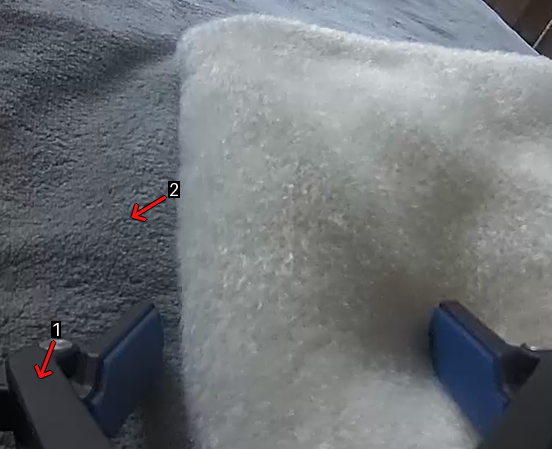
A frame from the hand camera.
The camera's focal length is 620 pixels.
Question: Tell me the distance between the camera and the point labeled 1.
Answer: ~9.2 centimeters

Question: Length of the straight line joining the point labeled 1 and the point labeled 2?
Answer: ~10.5 centimeters

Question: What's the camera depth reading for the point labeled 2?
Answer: ~19.4 centimeters

